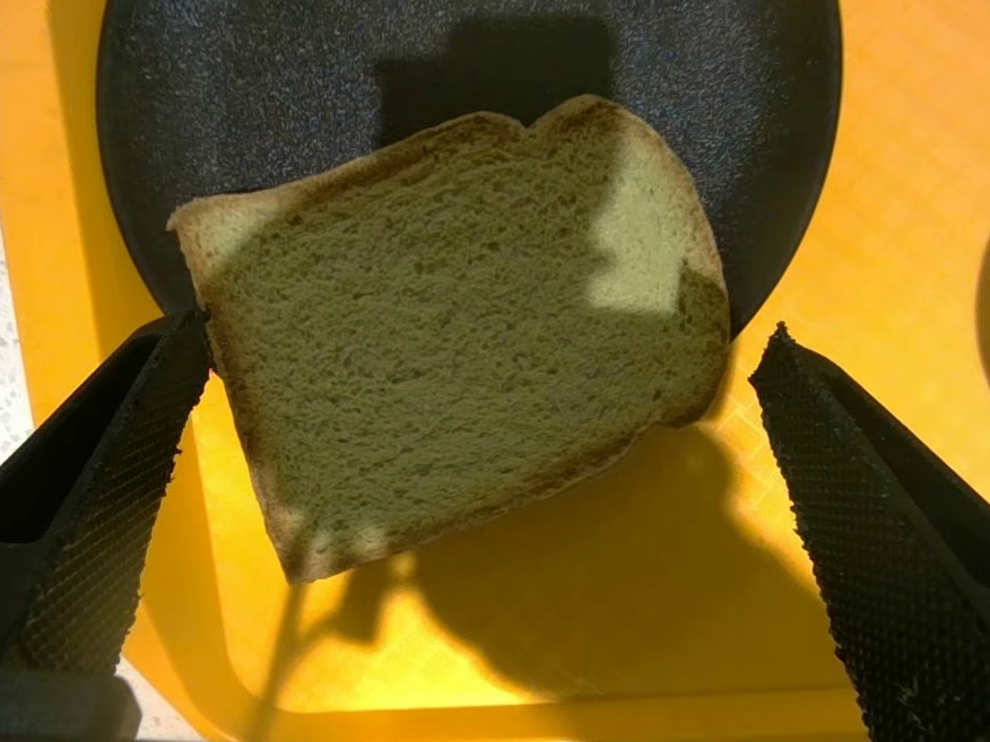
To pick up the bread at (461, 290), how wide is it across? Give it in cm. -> 13.4cm
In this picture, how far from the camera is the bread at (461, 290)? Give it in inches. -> 7.5in
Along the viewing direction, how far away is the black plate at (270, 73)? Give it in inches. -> 8.4in
